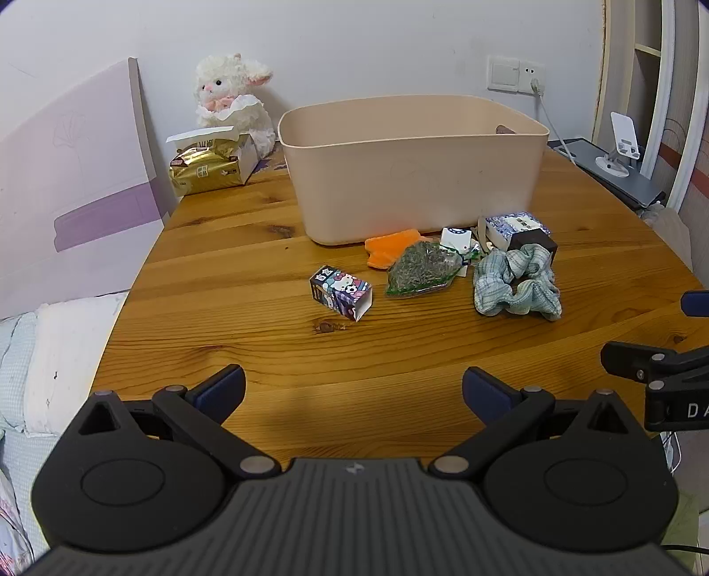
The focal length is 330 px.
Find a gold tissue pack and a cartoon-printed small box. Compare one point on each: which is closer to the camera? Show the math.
Gold tissue pack: at (208, 166), depth ≈ 46.3 cm
Cartoon-printed small box: at (340, 292), depth ≈ 26.2 cm
Depths: 26.2 < 46.3
Closer: cartoon-printed small box
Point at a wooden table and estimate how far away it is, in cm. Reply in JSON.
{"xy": [248, 354], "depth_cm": 25.2}
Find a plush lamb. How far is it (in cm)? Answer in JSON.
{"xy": [234, 97], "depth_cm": 49.3}
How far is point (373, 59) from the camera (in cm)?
56.4
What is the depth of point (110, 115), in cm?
47.5
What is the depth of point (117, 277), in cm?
68.1
